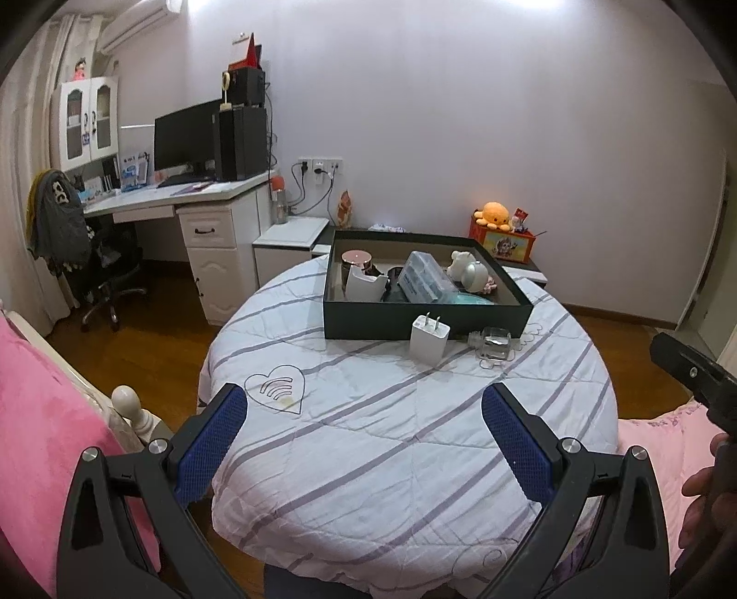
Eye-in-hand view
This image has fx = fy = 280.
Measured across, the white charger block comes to 4.1 cm.
